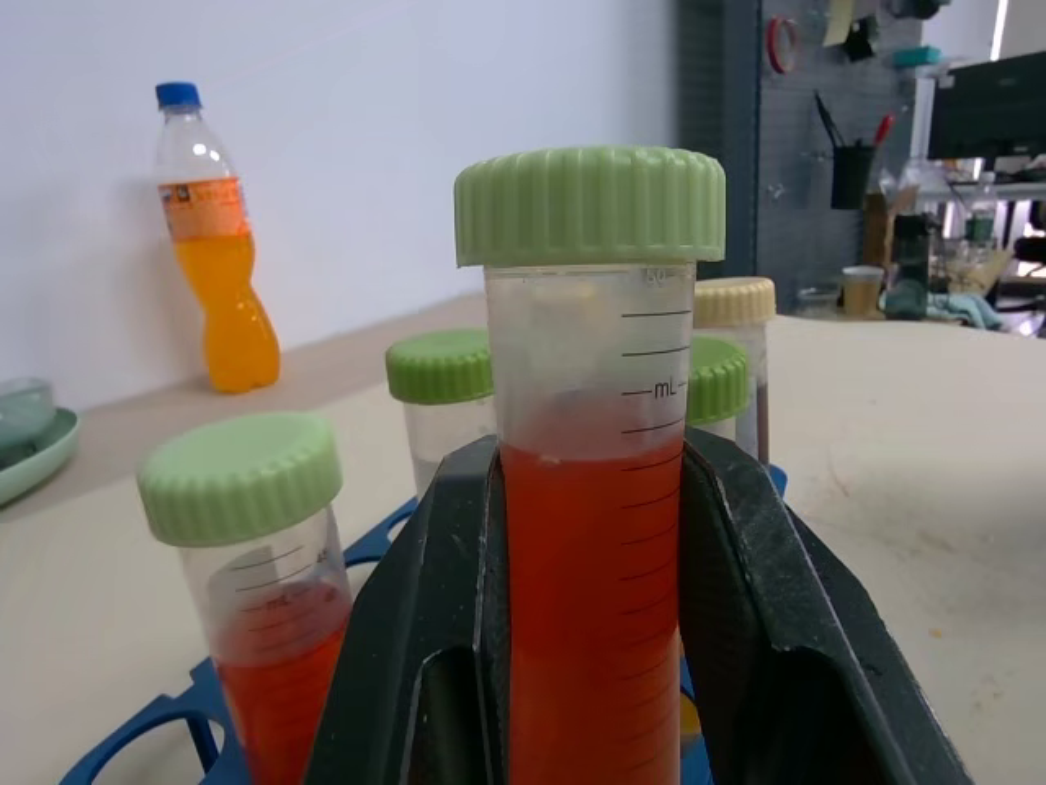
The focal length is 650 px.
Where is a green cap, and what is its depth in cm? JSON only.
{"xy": [245, 478], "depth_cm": 11.0}
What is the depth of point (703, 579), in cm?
7.5
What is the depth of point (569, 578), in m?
0.082
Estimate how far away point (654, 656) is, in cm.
8.7
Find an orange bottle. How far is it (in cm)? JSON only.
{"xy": [201, 195], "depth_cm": 50.0}
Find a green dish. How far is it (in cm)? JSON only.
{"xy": [56, 445], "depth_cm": 40.7}
